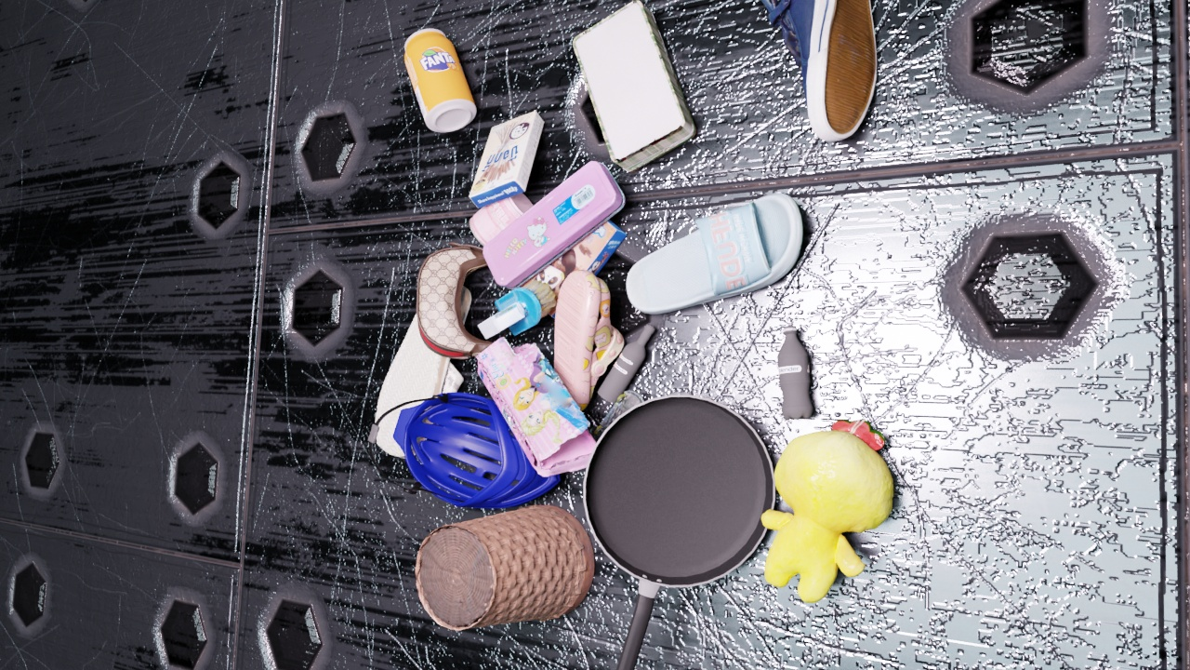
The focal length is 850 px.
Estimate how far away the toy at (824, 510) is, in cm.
94.8
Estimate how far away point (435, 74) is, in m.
1.249
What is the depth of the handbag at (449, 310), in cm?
121.8
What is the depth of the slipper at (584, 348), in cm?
112.3
